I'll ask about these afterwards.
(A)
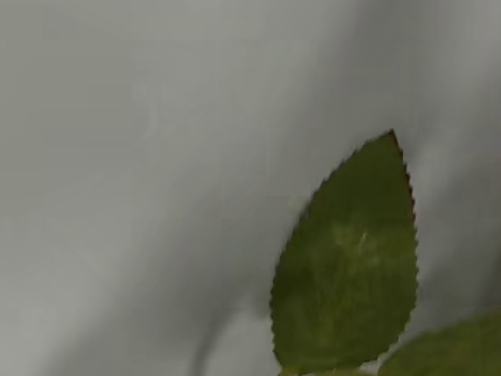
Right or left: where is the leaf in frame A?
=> right
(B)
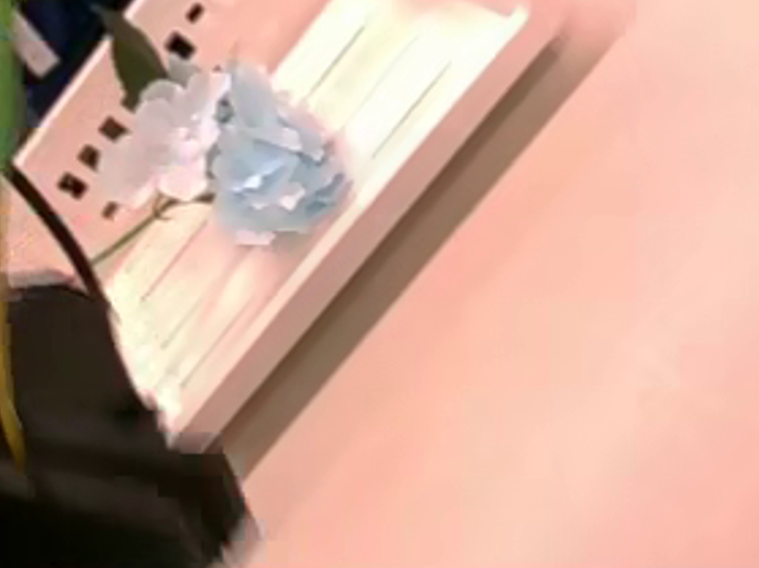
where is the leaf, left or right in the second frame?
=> left
